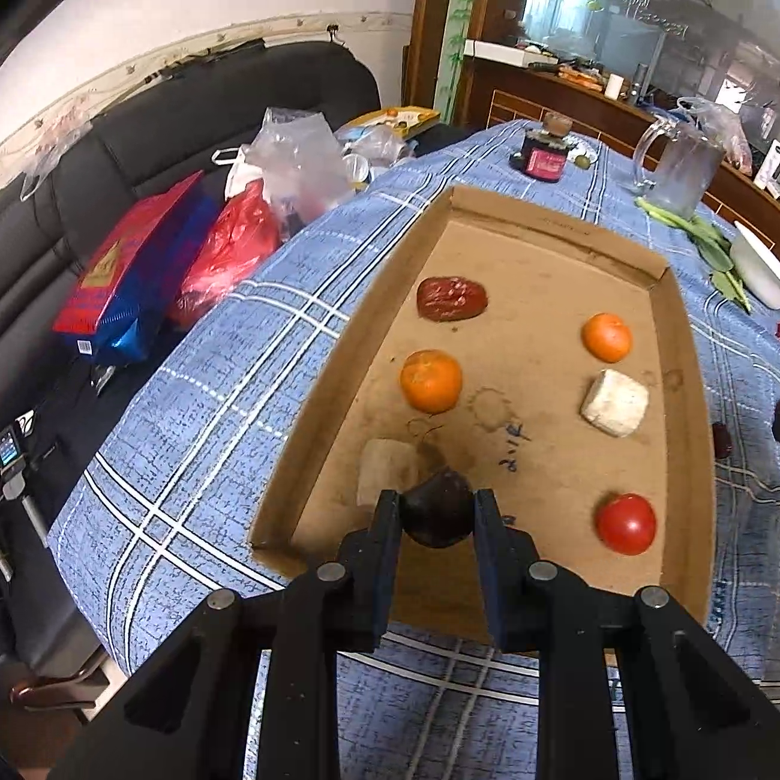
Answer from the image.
<question>Sweeping your eyes across this photo in one direction, from which side, left or right, should you start so that the tomato at x=625, y=522 is seen before the red date at x=452, y=299?</question>
<answer>Right.</answer>
<question>Say someone nudges the tomato at x=625, y=522 straight toward the middle of the picture. Would it slide right or left?</question>
<answer>Left.</answer>
<question>Suppose a haze effect is added that grows stronger toward the bottom of the picture; which of the tomato at x=625, y=522 or the red date at x=452, y=299 looks hazier?</question>
<answer>The tomato.</answer>
